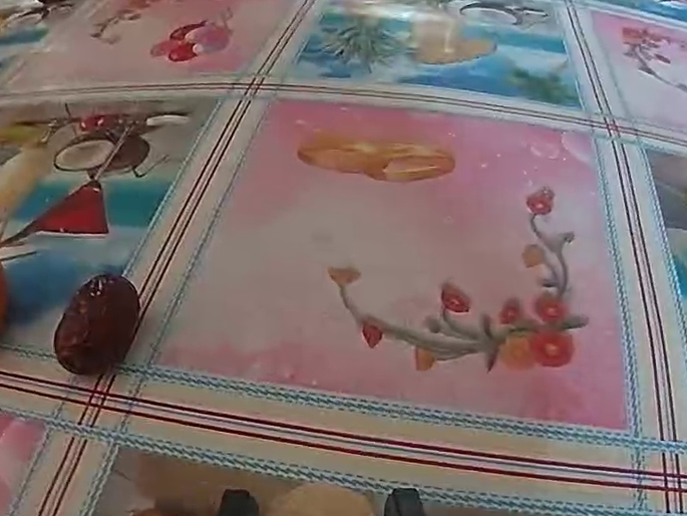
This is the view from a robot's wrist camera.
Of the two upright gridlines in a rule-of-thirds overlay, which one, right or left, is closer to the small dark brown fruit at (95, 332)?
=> left
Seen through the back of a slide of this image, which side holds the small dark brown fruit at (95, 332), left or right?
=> right
